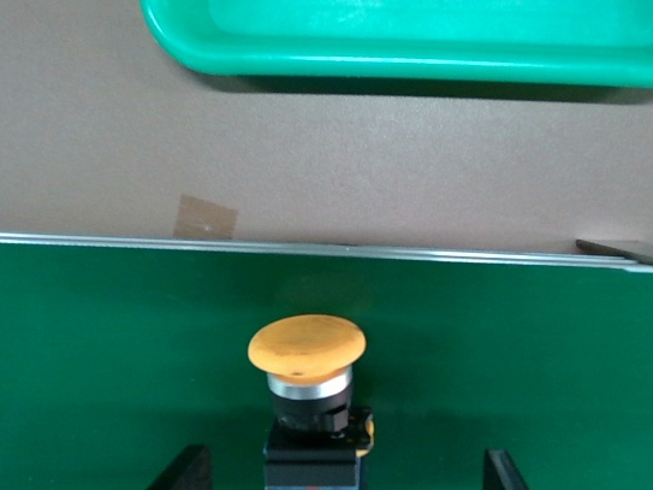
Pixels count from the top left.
When the green tray located at (612, 42) is moved to the yellow button, does it go right or left in the photo?
left
Say the robot moves its gripper 3.2 cm forward in the direction it's pointing. Would the fingertips end up past where they'd be level with the green tray located at (612, 42)?
Nope.
Toward the yellow button, does the green tray located at (612, 42) need to move up or down in the image?
down
